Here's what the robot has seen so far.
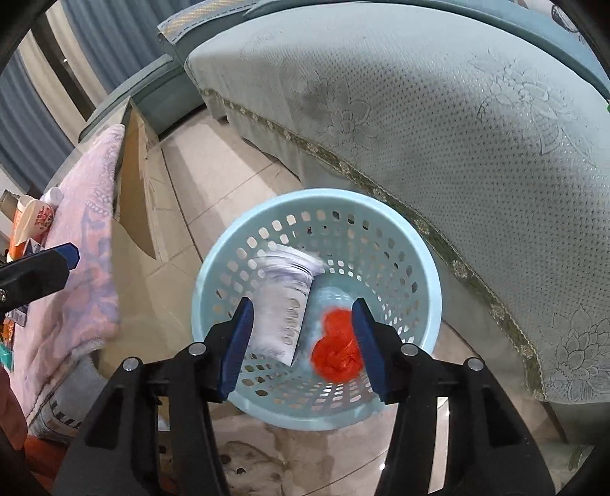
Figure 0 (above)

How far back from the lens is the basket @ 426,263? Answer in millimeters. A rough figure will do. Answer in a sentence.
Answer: The camera is separated from the basket @ 426,263 by 225 mm.
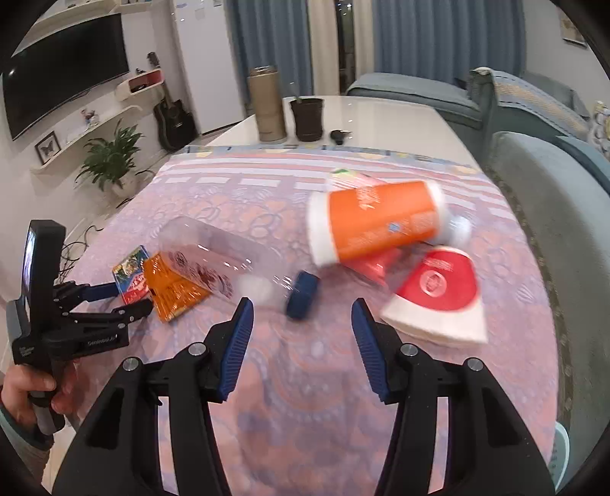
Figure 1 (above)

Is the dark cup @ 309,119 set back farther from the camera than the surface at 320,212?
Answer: Yes
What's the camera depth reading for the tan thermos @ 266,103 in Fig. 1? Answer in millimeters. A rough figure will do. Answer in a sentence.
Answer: By my estimate, the tan thermos @ 266,103 in Fig. 1 is 440 mm from the camera.
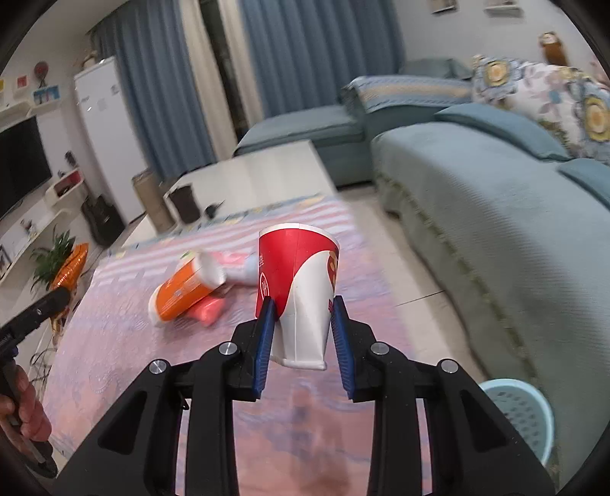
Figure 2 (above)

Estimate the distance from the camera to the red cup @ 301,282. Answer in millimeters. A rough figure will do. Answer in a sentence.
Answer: Along the camera's viewing axis, the red cup @ 301,282 is 114 mm out.
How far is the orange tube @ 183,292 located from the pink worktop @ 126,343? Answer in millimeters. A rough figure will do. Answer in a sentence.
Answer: The straight-line distance between the orange tube @ 183,292 and the pink worktop @ 126,343 is 180 mm.
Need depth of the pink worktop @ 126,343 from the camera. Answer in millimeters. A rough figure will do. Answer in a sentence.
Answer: In camera coordinates, the pink worktop @ 126,343 has a depth of 290 mm.
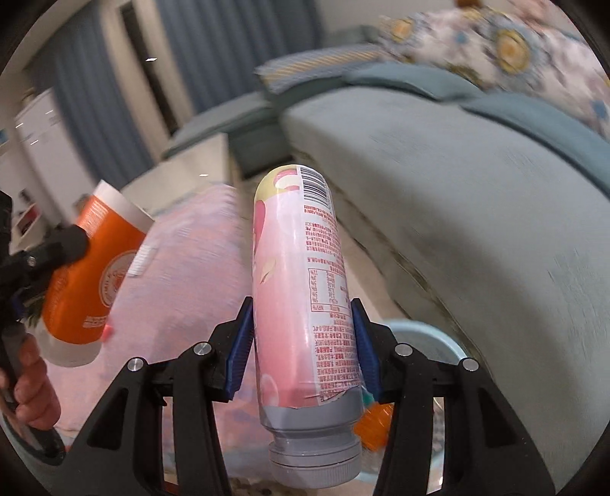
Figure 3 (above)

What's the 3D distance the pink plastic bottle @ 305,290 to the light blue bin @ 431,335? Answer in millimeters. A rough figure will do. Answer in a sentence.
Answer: The estimated distance from the light blue bin @ 431,335 to the pink plastic bottle @ 305,290 is 339 mm.
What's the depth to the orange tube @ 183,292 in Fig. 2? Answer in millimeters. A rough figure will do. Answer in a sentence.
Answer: The distance from the camera to the orange tube @ 183,292 in Fig. 2 comes out to 275 mm.
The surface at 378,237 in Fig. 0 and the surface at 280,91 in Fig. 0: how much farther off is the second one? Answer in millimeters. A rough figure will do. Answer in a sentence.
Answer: Behind the surface at 378,237 in Fig. 0, at a greater camera distance, sits the surface at 280,91 in Fig. 0, by 51 mm.
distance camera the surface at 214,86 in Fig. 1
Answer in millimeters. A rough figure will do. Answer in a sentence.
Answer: The range from the camera to the surface at 214,86 in Fig. 1 is 1627 mm.
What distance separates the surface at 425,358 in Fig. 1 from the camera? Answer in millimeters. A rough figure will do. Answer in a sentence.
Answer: The surface at 425,358 in Fig. 1 is at a depth of 72 mm.
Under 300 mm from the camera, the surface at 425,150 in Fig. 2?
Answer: No
